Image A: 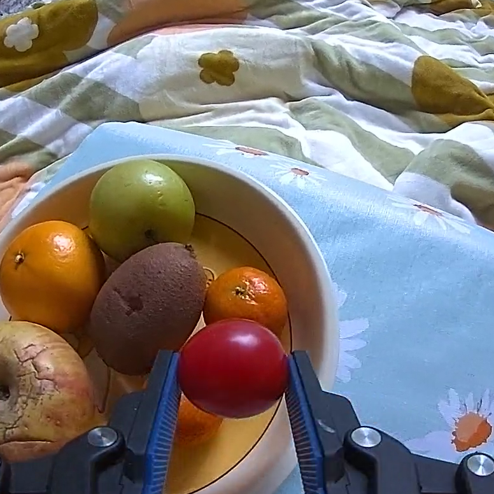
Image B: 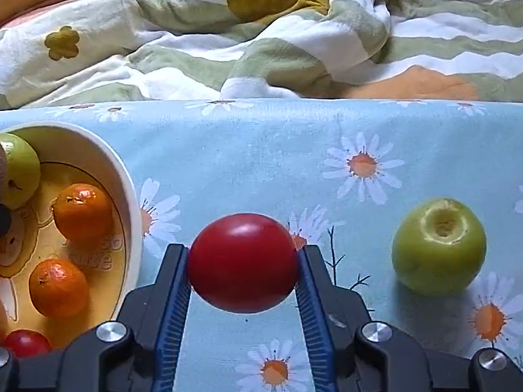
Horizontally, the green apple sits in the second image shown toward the right.
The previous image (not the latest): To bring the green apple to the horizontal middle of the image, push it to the right.
